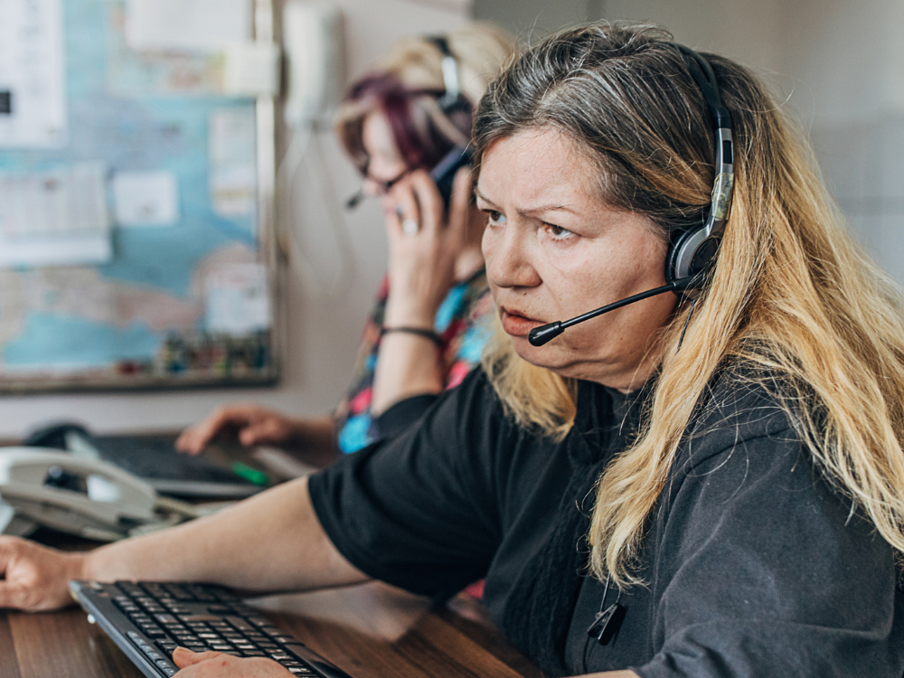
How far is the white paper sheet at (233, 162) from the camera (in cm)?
213.7
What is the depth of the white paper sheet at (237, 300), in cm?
218.0
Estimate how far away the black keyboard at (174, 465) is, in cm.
150.6
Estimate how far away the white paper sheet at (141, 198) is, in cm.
210.0
